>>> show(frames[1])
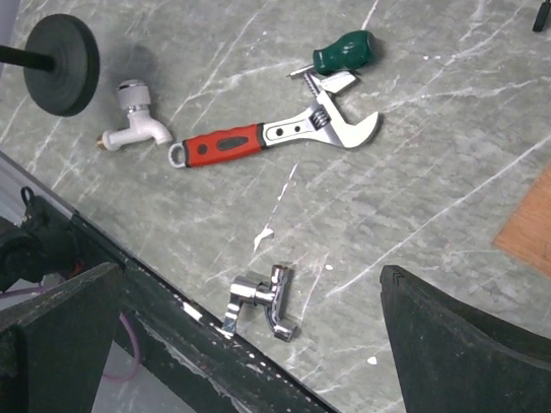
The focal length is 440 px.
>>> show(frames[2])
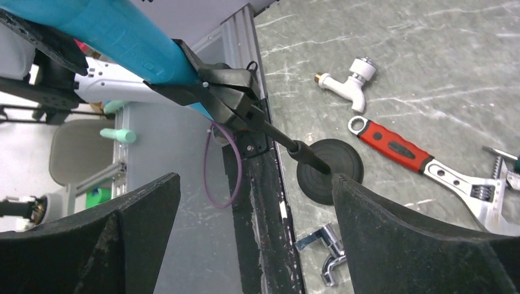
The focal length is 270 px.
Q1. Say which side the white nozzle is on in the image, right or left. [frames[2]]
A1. right

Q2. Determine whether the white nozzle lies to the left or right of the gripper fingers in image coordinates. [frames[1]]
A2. left

